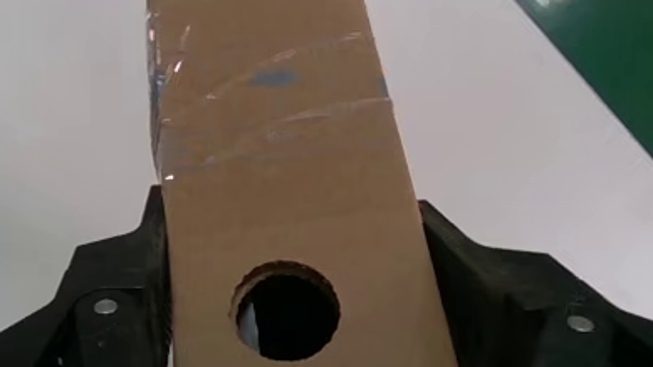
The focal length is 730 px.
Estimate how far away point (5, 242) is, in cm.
40.6
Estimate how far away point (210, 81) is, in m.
0.16
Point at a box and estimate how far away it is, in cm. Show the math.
Position in the image: (291, 248)
Endpoints: (172, 269), (426, 247)
Apparent size = sqrt((426 - 172)**2 + (269 - 247)**2) = 255 px
Physical size ~ 4.8 cm
Depth = focal length * physical size / apparent size = 730 * 4.8 / 255 = 13.7 cm
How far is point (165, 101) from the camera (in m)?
0.15
